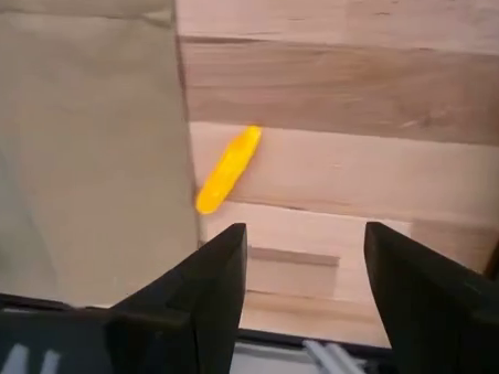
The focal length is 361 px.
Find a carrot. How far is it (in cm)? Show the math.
Position in the image: (227, 170)
Opposite edges: (217, 162), (241, 177)
Size in the image = sqrt((241 - 217)**2 + (177 - 162)**2) = 28 px
Real size ~ 1.6 cm
Depth = focal length * real size / size in the image = 361 * 1.6 / 28 = 20.6 cm
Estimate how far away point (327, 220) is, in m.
0.22
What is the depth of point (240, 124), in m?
0.19
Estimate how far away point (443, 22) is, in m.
0.15
